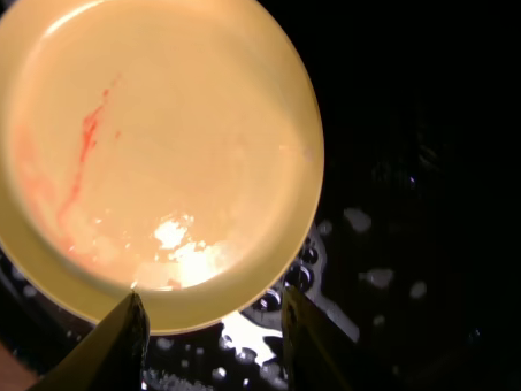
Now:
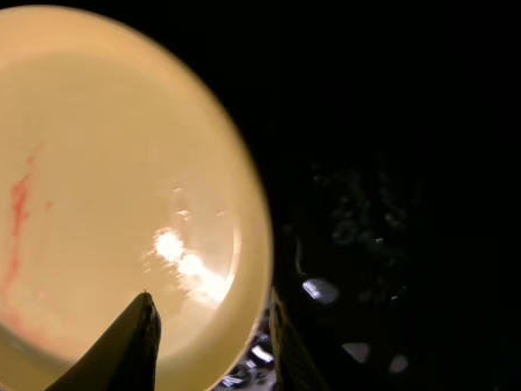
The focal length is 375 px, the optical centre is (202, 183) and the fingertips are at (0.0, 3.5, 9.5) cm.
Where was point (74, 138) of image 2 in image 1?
[149, 76]
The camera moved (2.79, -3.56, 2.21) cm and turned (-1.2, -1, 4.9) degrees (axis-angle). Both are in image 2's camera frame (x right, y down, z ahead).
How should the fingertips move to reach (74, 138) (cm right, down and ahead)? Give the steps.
Same point in image 1: (149, 76)
Lens distortion: small
Corrected for the turn = (149, 76) rotated by (1.2, 1, -4.9) degrees = (146, 72)
Parallax in x = 146 − 74 = 72 px
Pixels from centre = 146 − 202 = -56 px
Depth = (focal length × move right − pixels from centre × move ahead) ÷ parallax = (375 × 2.79 − (-56) × 2.21) ÷ 72 = (1046.25 − (-123.76)) ÷ 72 = 1170.01 ÷ 72 = 16.3 cm
Right of the camera = (x − centre x) × depth ÷ focal length = (74 − 202) × 16.3 ÷ 375 = -5.6 cm
Down from the camera = (y − centre y) × depth ÷ focal length = (138 − 183) × 16.3 ÷ 375 = -2.0 cm
Offset = (right, down, depth) − fingertips = (-5.6, -2.0, 16.3) − (0.0, 3.5, 9.5) = (-5.6, -5.5, 6.8) cm
Between the fingers? no
